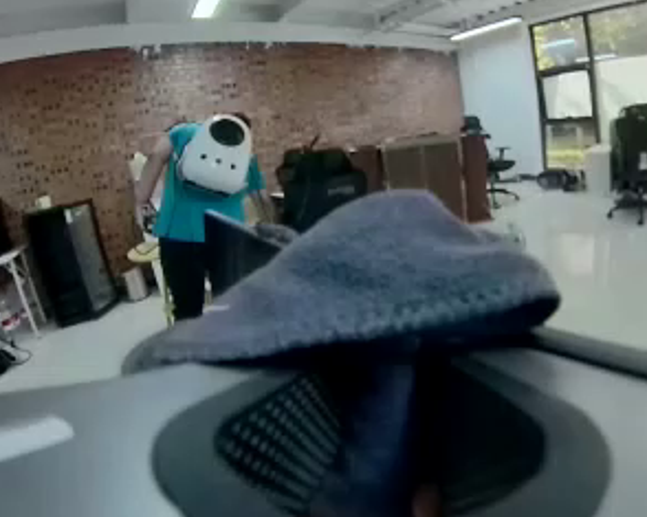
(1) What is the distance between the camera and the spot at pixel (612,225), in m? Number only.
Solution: 2.42
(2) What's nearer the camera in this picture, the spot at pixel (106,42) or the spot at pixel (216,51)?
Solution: spot at pixel (106,42)
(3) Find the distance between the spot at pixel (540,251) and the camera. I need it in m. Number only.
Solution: 2.46
